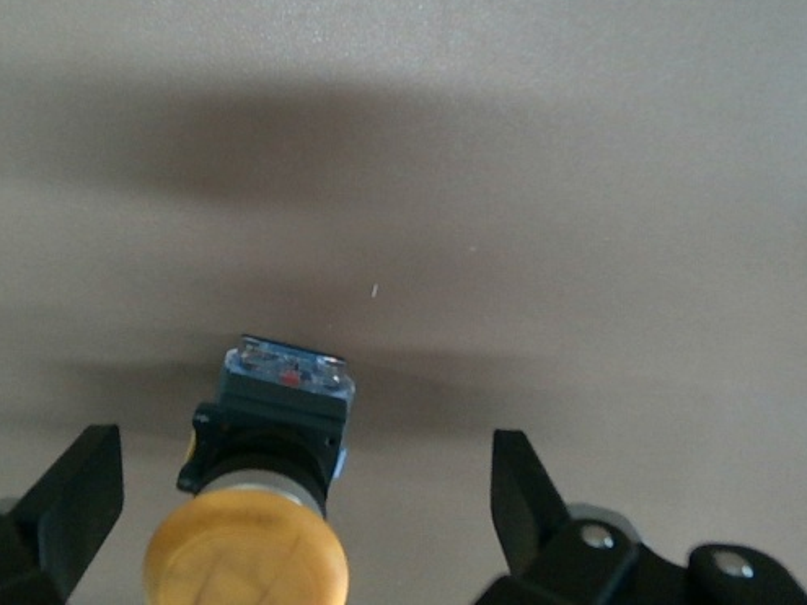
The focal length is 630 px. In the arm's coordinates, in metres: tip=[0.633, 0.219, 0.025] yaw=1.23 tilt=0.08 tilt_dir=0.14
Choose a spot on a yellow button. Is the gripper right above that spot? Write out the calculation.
Yellow button: at (245, 556)
Spot straight below the gripper: (313, 445)
Error right in the picture ~ -0.012 m
Error up in the picture ~ 0.009 m (as if seen from straight overhead; perspective puts the point's pixel below the landing spot)
Picture right, in the arm's axes = (cos(yaw), sin(yaw)) = (cos(1.23), sin(1.23)) = (0.334, 0.942)
Picture up, in the arm's axes = (-sin(yaw), cos(yaw)) = (-0.942, 0.334)
Move = error right * picture right + error up * picture up = -0.012 * (0.334, 0.942) + 0.009 * (-0.942, 0.334) = (-0.012, -0.008) m
New position = tip + move = (0.633, 0.219) + (-0.012, -0.008) = (0.621, 0.211) m
Distance to move = sqrt((-0.012)**2 + (-0.008)**2) = 0.014 m
Lined up (within 0.02 m)? 0.014 < 0.02, so yes
